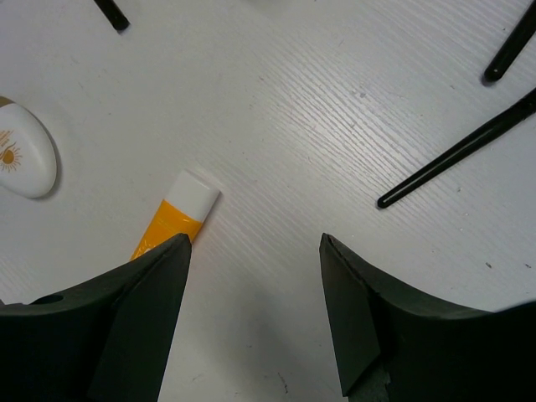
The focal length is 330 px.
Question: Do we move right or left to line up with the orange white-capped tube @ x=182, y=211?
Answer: Left, that's it.

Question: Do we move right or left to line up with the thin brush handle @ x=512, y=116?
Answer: Right, that's it.

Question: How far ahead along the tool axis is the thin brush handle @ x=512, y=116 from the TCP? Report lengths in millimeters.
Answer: 89mm from the fingertips.

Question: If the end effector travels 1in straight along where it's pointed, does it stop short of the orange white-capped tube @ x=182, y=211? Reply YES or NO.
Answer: YES

